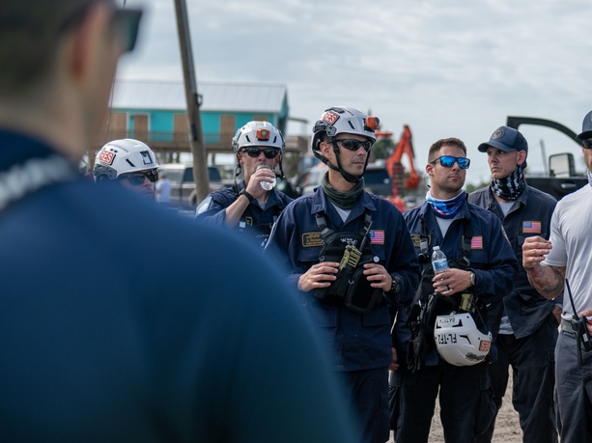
<question>What's the depth to the black sunglasses seen at [120, 24]? A rough figure will do.</question>
<answer>~2.5 meters</answer>
